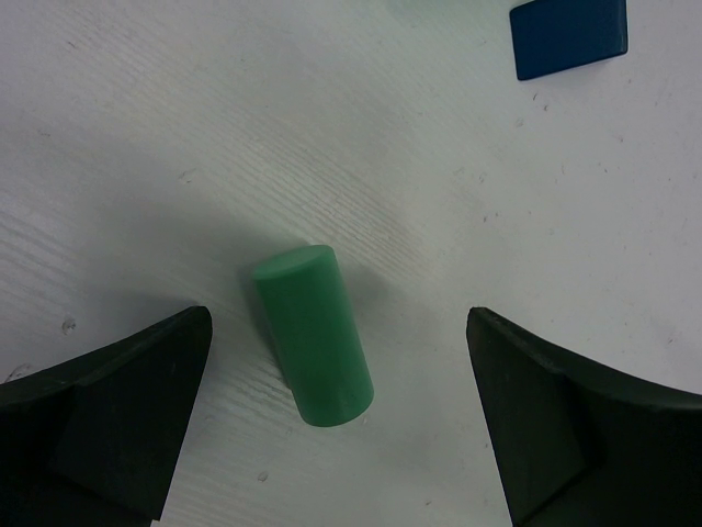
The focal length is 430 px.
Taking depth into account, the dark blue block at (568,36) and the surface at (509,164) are 54 millimetres apart.
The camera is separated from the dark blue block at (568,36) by 172 millimetres.
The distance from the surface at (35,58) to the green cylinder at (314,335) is 113 millimetres.
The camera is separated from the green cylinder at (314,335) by 138 millimetres.
